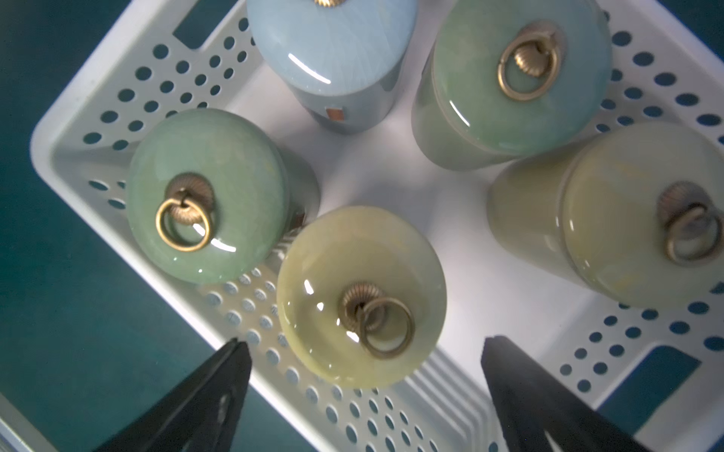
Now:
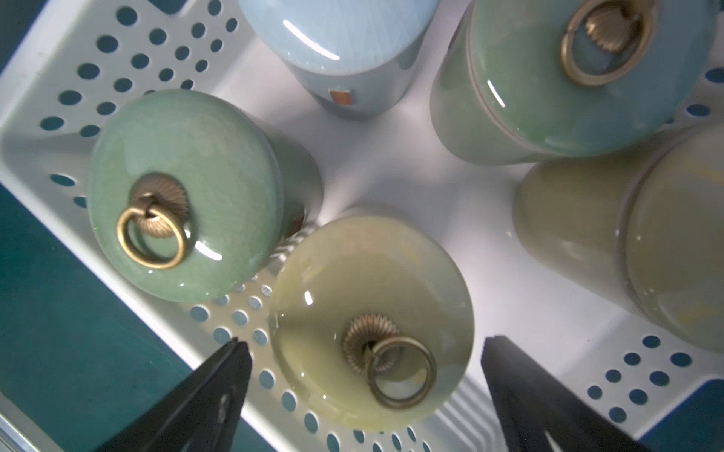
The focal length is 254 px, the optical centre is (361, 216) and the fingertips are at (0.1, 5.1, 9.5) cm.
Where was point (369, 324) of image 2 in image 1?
[360, 291]
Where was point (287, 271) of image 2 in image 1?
[290, 260]
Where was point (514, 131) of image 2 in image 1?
[473, 138]
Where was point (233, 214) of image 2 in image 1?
[249, 205]
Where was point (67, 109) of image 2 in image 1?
[105, 126]
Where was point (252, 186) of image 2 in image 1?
[264, 183]
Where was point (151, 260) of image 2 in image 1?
[181, 244]
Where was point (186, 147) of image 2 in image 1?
[212, 152]
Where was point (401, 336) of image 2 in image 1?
[385, 297]
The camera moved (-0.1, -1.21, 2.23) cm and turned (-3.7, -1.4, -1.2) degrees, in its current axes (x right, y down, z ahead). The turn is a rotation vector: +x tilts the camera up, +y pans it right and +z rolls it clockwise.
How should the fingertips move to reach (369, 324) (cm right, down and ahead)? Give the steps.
Same point in image 1: (360, 291)
Lens distortion: small
Without the rotation = (360, 291) rotated by (3.7, 1.4, 1.2) degrees = (365, 274)
Shift in y = 274 − 324 = -50 px
Pixels from centre = 274 − 216 = 58 px
Depth = (focal length × move down − pixels from centre × move ahead) ÷ shift = (254 × (-1.21) − 58 × 2.23) ÷ (-50) = (-307.34 − 129.34) ÷ (-50) = -436.68 ÷ (-50) = 8.7 cm
Right of the camera ≈ 0.3 cm
Down from the camera ≈ 3.5 cm
From the fingertips = (right, down, depth) − fingertips = (0.3, 3.5, 8.7) − (0.1, 5.1, 9.5) = (0.2, -1.6, -0.8) cm
Between the fingers? maybe
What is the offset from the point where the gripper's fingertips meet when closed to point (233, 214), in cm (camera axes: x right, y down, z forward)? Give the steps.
Same point in image 1: (249, 205)
Lens distortion: small
Without the rotation = (249, 205) rotated by (3.7, 1.4, 1.2) degrees = (256, 186)
Shift in y = 186 − 214 = -28 px
Pixels from centre = 186 − 216 = -30 px
Depth = (focal length × move down − pixels from centre × move ahead) ÷ shift = (254 × (-1.21) − (-30) × 2.23) ÷ (-28) = (-307.34 − (-66.9)) ÷ (-28) = -240.44 ÷ (-28) = 8.6 cm
Right of the camera = (x − centre x) × depth ÷ focal length = (233 − 361) × 8.6 ÷ 254 = -4.3 cm
Down from the camera = (y − centre y) × depth ÷ focal length = (214 − 216) × 8.6 ÷ 254 = -0.1 cm
From the fingertips = (right, down, depth) − fingertips = (-4.3, -0.1, 8.6) − (0.1, 5.1, 9.5) = (-4.4, -5.2, -0.9) cm
Between the fingers? no
